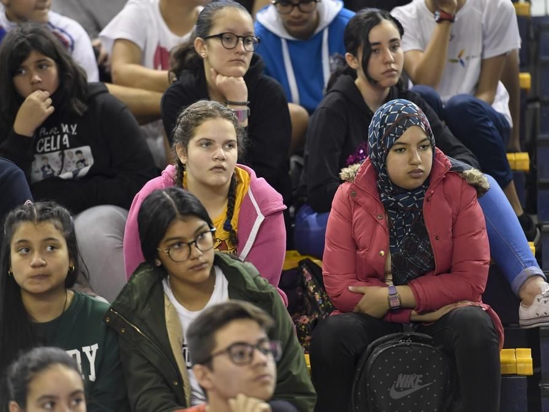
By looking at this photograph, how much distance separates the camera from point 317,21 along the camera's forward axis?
8.23m

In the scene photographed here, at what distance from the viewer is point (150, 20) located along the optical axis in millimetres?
8407

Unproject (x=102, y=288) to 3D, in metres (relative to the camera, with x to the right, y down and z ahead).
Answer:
(-0.57, 0.27, 6.54)

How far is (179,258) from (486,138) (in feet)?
8.15

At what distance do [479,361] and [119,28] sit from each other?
3.41m

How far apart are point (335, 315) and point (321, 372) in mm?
202

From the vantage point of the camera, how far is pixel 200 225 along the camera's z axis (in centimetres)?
515

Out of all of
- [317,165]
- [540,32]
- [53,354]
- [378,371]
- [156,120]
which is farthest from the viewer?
[540,32]

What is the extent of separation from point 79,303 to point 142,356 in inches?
12.3

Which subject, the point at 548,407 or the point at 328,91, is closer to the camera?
the point at 548,407

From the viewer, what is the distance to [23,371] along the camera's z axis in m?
4.39

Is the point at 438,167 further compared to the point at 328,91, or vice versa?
the point at 328,91

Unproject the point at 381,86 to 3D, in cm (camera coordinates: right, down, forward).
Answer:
(38, -43, 708)

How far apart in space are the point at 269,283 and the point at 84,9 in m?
3.97

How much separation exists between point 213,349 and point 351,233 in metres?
1.75

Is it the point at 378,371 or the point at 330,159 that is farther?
the point at 330,159

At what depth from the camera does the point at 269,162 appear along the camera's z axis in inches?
277

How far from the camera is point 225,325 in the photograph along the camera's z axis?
4.26 m

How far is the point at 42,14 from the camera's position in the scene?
8220 mm

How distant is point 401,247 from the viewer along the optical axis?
5.89 m

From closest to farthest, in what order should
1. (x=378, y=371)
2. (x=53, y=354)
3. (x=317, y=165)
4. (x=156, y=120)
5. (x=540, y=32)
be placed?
(x=53, y=354)
(x=378, y=371)
(x=317, y=165)
(x=156, y=120)
(x=540, y=32)

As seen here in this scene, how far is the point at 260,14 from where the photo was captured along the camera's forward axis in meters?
8.43

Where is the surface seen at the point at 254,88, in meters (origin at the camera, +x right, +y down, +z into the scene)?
(-0.07, -0.43, 7.22)
